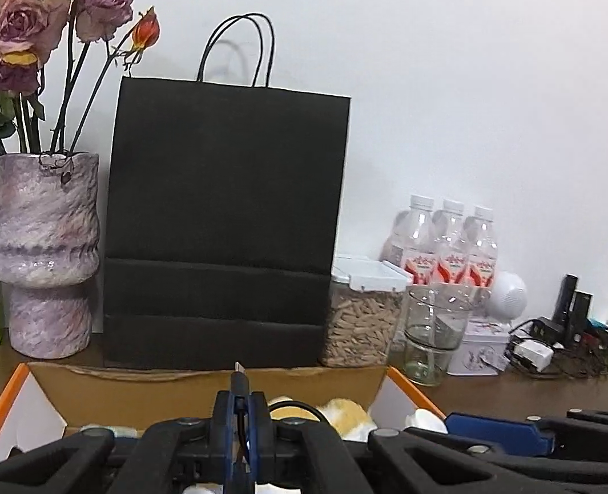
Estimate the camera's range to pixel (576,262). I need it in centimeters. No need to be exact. 75 centimeters
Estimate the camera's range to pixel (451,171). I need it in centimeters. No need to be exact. 63 centimeters
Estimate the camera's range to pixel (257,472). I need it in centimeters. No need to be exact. 9 centimeters
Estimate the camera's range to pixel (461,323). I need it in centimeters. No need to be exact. 56 centimeters
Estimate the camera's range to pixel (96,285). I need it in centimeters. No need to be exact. 48 centimeters
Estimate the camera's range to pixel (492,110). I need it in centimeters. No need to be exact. 63 centimeters
